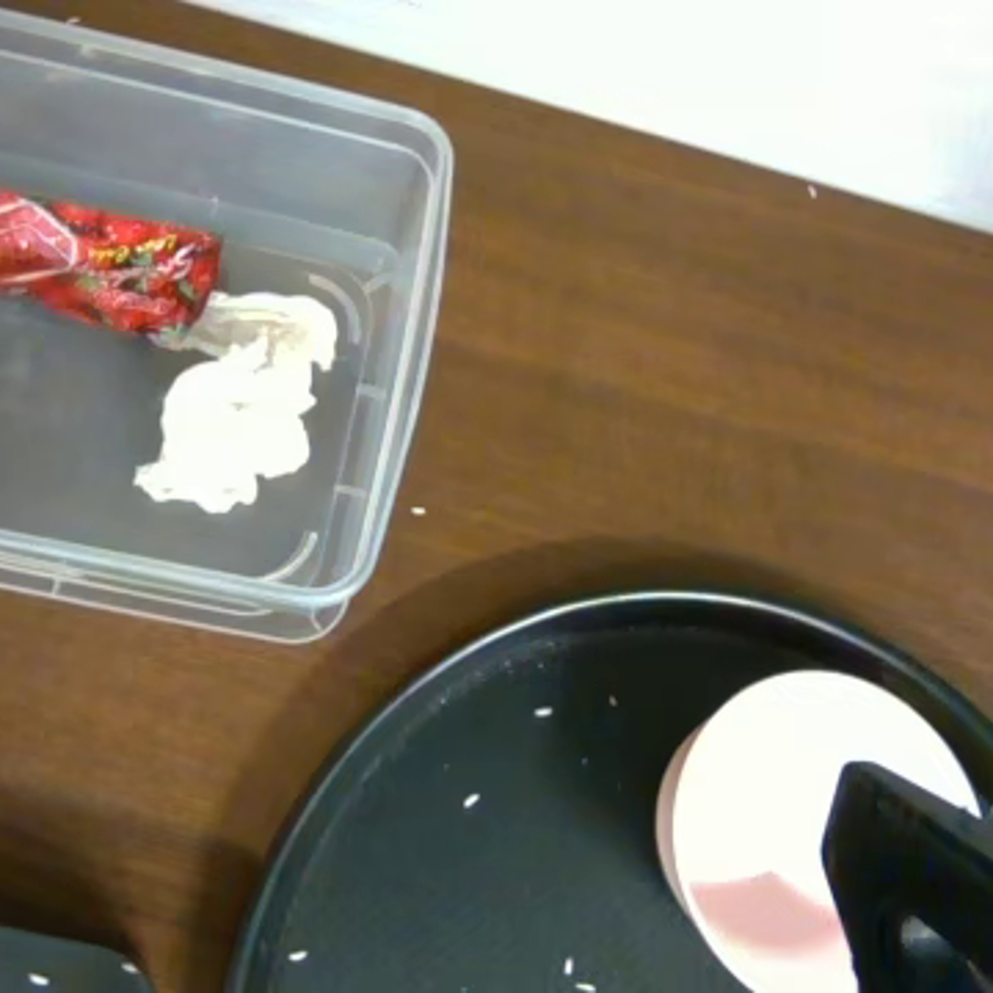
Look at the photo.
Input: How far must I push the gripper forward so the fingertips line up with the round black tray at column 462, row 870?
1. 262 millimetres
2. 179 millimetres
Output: 2
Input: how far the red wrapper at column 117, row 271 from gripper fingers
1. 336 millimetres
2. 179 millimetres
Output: 1
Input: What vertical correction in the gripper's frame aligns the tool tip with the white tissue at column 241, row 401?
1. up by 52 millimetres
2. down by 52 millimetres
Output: 2
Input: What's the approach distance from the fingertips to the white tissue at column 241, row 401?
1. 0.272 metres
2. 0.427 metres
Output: 1
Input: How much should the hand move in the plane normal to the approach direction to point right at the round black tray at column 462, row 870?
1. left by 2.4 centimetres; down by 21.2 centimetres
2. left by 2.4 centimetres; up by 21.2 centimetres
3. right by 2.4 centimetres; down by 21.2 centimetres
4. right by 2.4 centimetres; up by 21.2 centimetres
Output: 3
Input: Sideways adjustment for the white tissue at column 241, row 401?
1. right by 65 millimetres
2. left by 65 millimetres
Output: 2
